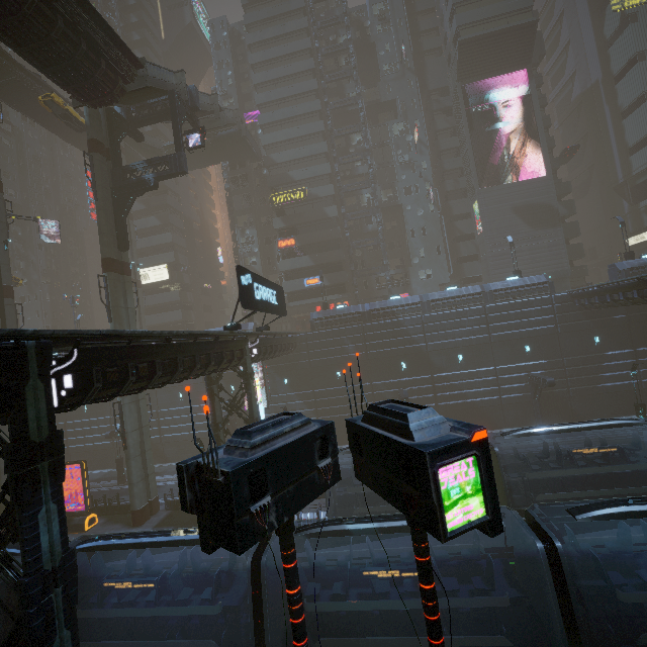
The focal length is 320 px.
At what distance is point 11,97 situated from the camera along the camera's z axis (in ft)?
112

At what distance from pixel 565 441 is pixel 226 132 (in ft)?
159

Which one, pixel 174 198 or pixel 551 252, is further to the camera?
pixel 174 198

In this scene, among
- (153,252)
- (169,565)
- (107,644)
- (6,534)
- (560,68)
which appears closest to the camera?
(6,534)

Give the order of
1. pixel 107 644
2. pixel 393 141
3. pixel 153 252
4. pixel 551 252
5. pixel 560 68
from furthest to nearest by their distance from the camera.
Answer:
pixel 560 68 → pixel 153 252 → pixel 393 141 → pixel 551 252 → pixel 107 644

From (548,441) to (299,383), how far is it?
22.6 metres

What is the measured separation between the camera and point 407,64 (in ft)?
150

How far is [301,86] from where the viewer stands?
44.8m

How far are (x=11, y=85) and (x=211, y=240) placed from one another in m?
32.5

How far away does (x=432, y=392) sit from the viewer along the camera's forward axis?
31906mm

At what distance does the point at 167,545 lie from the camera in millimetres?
10945

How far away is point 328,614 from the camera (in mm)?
10688

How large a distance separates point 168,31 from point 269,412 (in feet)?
215

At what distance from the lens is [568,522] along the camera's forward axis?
14211mm

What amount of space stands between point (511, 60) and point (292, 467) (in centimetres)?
5670

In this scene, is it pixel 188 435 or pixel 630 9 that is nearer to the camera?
pixel 188 435

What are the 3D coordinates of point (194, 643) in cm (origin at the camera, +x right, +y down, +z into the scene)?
(-391, 971, 982)

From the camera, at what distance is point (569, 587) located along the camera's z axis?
8344mm

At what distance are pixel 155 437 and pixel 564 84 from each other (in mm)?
93344

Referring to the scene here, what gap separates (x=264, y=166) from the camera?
159ft

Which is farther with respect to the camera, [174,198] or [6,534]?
[174,198]

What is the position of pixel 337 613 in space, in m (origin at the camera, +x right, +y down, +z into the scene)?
(0.48, 10.28, 11.48)

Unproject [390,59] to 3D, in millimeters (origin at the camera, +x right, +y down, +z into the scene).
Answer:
(9572, -37642, 46062)
